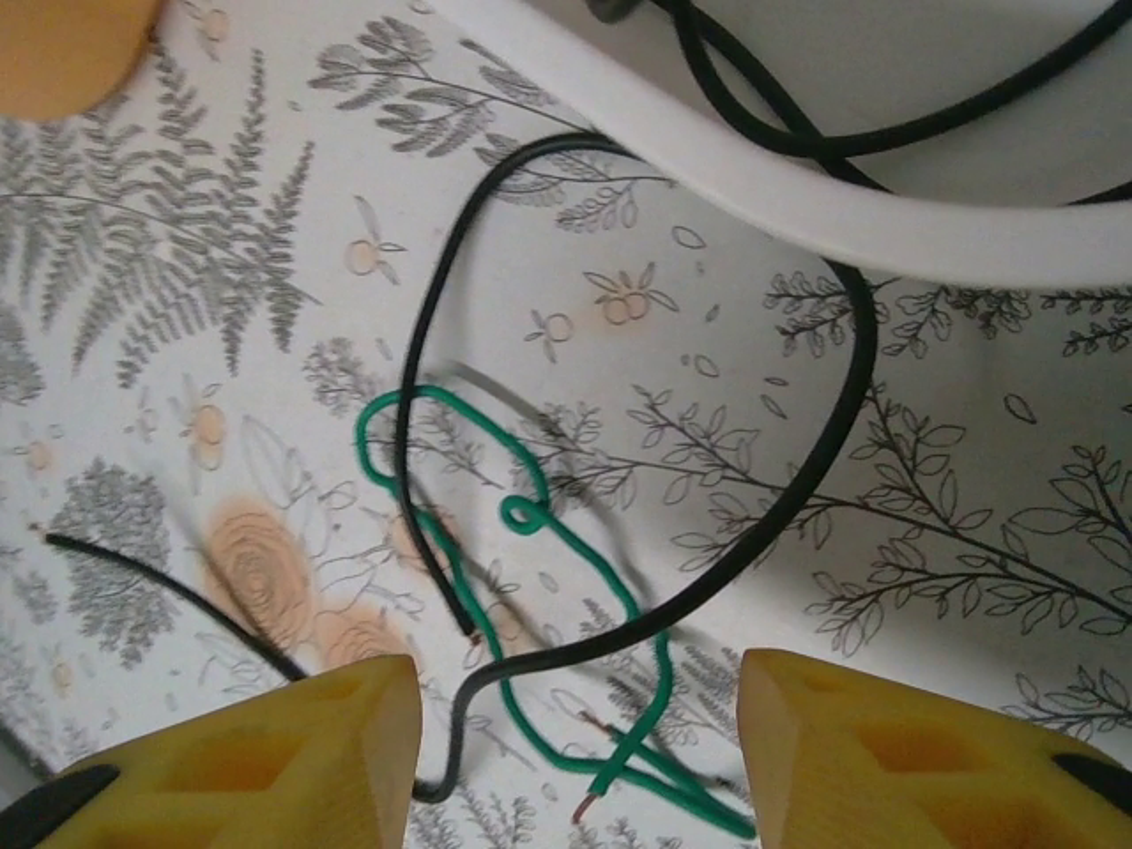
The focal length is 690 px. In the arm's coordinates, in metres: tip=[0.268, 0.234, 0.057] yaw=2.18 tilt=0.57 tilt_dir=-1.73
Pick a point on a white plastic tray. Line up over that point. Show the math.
White plastic tray: at (973, 216)
Where the gripper would land: (672, 596)
Error right in the picture ≈ 0.043 m
Error up in the picture ≈ 0.053 m
Picture right, in the arm's axes = (cos(yaw), sin(yaw)) = (cos(2.18), sin(2.18)) = (-0.572, 0.820)
Picture up, in the arm's axes = (-sin(yaw), cos(yaw)) = (-0.820, -0.572)
Move = error right × picture right + error up × picture up = 0.043 × (-0.572, 0.820) + 0.053 × (-0.820, -0.572) = (-0.068, 0.005) m
Target = tip + move = (0.268, 0.234) + (-0.068, 0.005) = (0.200, 0.239) m
Length of the move = √((-0.068)² + 0.005²) = 0.068 m
Lined up before moving (within 0.02 m)? 0.068 ≥ 0.02, so no
